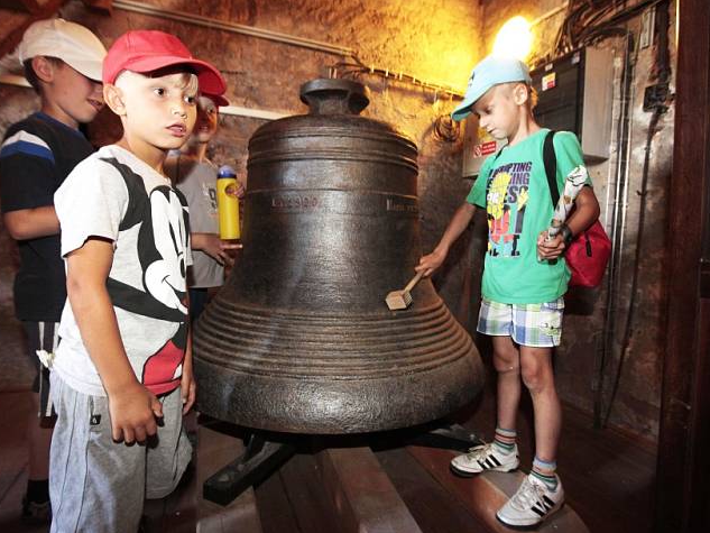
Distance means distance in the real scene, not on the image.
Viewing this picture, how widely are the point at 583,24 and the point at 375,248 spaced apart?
7.84ft

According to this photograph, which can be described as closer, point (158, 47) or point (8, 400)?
point (158, 47)

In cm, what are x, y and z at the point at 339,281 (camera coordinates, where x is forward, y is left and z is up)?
(155, 6, -5)

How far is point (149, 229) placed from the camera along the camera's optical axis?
1132 mm

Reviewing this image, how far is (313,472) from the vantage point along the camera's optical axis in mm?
2015

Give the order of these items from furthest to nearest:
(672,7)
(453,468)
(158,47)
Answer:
(672,7) > (453,468) > (158,47)

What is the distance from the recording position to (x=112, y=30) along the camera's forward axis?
275 centimetres

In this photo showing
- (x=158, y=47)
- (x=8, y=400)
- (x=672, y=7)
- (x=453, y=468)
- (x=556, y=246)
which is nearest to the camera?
(x=158, y=47)

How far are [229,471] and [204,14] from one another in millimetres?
2964

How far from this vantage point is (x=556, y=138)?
4.93ft

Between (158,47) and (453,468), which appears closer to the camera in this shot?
(158,47)

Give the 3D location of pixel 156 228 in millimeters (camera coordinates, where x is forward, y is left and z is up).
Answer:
(1149, 538, 104)

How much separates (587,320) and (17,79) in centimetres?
389

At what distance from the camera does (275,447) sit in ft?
5.55

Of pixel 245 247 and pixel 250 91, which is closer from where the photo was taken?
pixel 245 247

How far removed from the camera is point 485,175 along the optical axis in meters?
1.80

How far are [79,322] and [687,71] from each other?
68.5 inches

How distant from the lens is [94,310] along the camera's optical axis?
970 mm

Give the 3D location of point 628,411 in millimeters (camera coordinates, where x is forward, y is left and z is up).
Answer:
(2550, -1659, -875)

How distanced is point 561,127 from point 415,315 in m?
1.80

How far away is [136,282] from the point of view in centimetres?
110

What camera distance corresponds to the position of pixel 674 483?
124cm

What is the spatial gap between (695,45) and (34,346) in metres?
2.42
